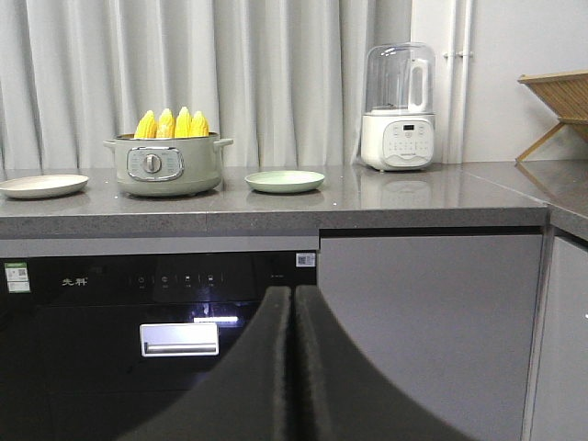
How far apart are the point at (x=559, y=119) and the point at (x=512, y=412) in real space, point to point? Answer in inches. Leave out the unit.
35.9
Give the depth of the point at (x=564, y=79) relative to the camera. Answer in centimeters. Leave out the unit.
122.8
